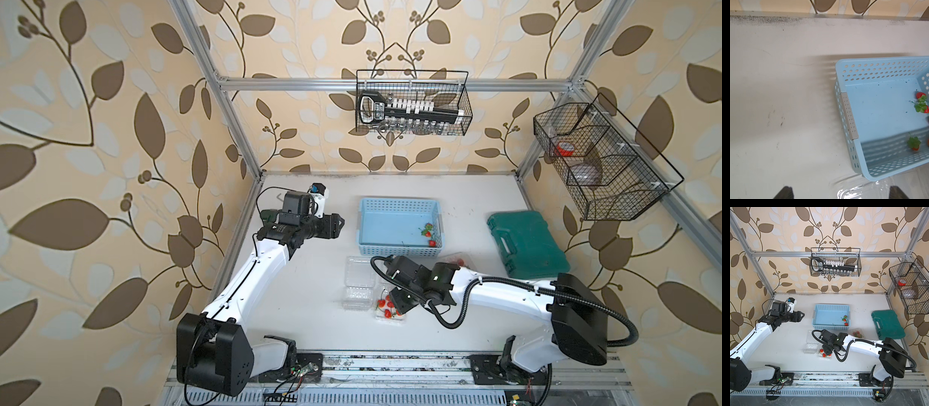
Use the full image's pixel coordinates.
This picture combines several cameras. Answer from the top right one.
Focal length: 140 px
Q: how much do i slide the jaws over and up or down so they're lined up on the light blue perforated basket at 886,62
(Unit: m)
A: right 0.100, up 0.046
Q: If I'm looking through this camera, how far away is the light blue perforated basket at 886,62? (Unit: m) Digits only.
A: 0.311
